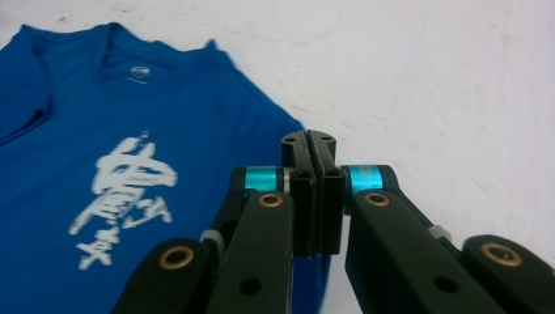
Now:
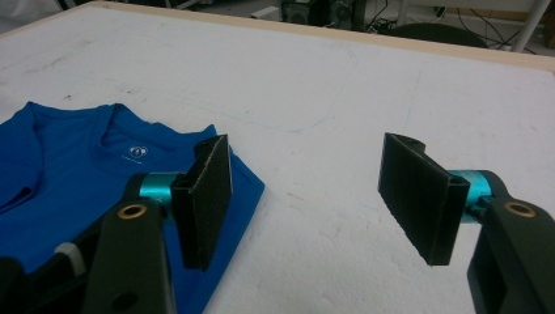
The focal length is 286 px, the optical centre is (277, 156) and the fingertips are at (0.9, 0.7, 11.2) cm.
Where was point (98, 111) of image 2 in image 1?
[95, 32]
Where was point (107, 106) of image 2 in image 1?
[103, 26]
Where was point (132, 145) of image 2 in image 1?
[134, 66]
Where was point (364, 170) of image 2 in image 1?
[372, 82]
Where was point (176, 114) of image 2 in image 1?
[175, 31]
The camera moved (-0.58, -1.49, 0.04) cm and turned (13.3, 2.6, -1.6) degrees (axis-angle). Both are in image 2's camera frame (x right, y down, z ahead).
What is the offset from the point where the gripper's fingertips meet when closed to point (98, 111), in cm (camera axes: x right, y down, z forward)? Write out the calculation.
Match in image 1: (95, 32)
Lens distortion: small, but the parallax is too slight for a reliable depth
Estimated depth ~ 29.3 cm
Right of the camera ~ -18.5 cm
Down from the camera ~ -4.6 cm
Offset = (right, down, depth) - fingertips = (-18.5, -4.6, 29.3) - (0.9, 0.7, 11.2) = (-19.4, -5.3, 18.1) cm
Between the fingers? no
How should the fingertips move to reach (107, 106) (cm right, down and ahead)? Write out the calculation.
Match in image 1: (103, 26)
Lens distortion: small, but the parallax is too slight for a reliable depth
Estimated depth ~ 29.3 cm
Right of the camera = (x - centre x) * depth / focal length = (107 - 277) * 29.3 / 286 = -17.4 cm
Down from the camera = (y - centre y) * depth / focal length = (106 - 156) * 29.3 / 286 = -5.1 cm
Offset = (right, down, depth) - fingertips = (-17.4, -5.1, 29.3) - (0.9, 0.7, 11.2) = (-18.3, -5.8, 18.1) cm
Between the fingers? no
